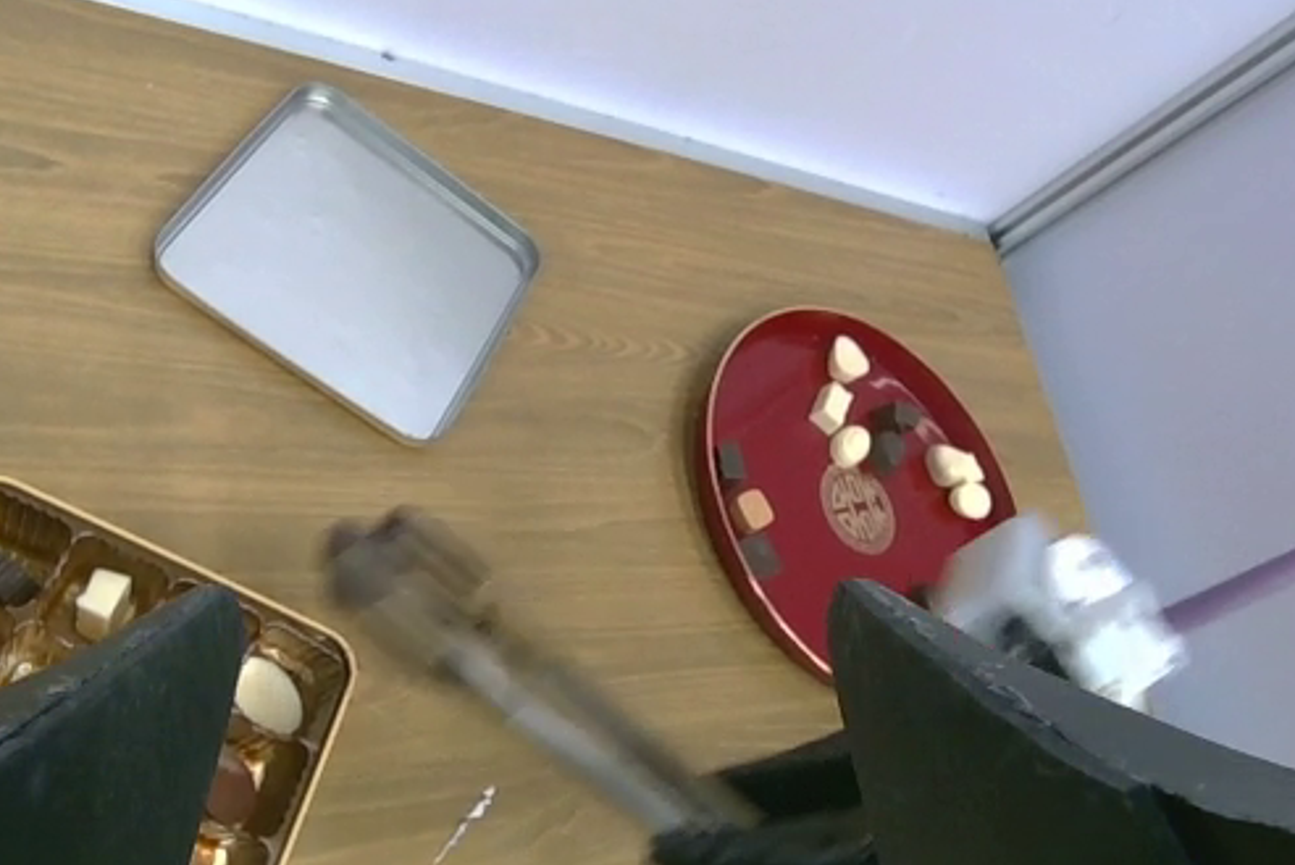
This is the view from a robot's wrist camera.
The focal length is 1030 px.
To spot the silver square tray located at (332, 245) near the beginning of an edge-to-edge sweep of the photo, should the sweep begin at the left or right edge?
Left.

Is the silver square tray located at (332, 245) neither right of the centre nor in the exact middle of the photo?
Yes.

If the camera were level and pointing due south, would the red plate located at (891, 529) be toward the east or west?
West.

